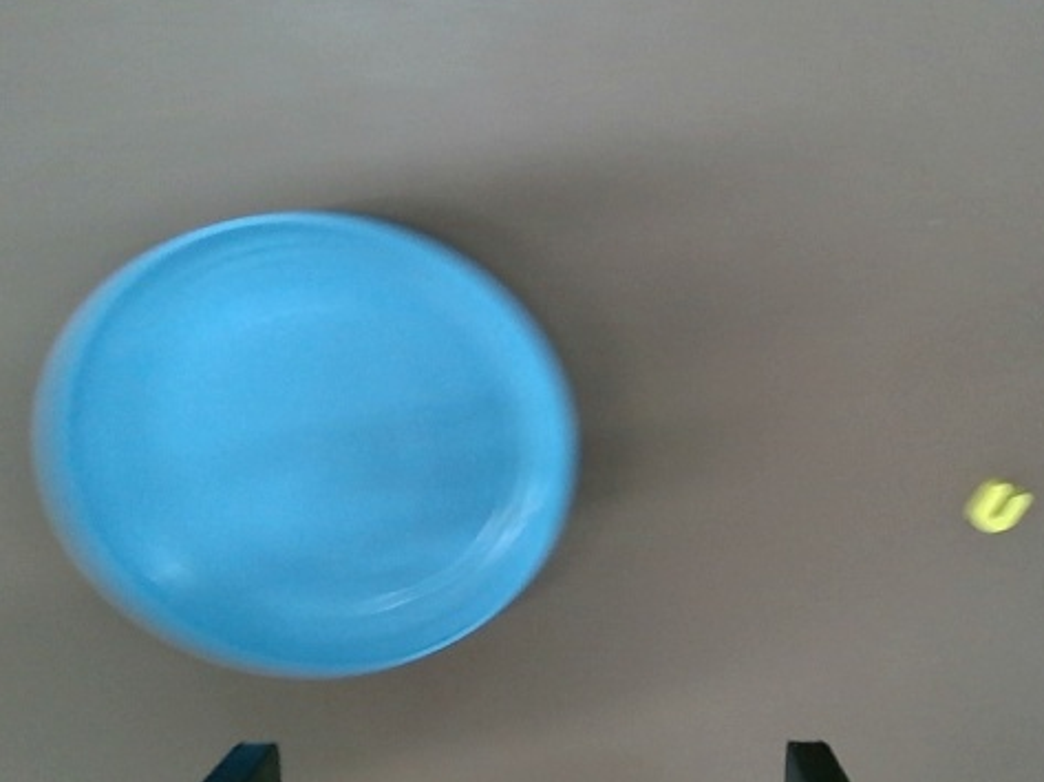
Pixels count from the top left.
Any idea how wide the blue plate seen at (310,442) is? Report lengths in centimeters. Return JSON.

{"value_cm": 21.9}

